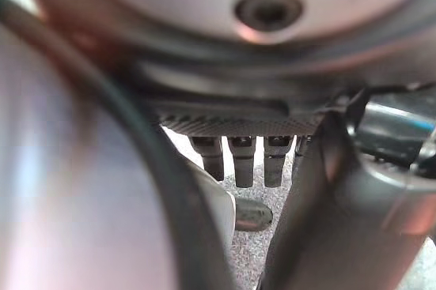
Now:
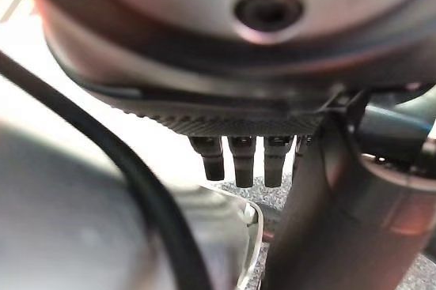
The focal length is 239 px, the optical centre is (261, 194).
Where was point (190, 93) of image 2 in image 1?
on the gripper
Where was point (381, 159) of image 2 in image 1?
on the gripper
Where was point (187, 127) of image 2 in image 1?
on the gripper
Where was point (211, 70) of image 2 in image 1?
on the gripper
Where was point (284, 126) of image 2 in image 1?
on the gripper
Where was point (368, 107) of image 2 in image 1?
on the gripper
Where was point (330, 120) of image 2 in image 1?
on the gripper
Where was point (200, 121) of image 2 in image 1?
on the gripper
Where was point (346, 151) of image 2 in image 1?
on the gripper
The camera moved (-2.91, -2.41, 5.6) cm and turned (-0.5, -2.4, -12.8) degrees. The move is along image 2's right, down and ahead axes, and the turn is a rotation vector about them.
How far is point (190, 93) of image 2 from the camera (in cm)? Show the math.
In image 1: it moves with the camera, so can't triangulate
Depth ≈ 5.7 cm
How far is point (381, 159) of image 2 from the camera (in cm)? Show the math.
In image 1: it moves with the camera, so can't triangulate
Depth ≈ 5.8 cm
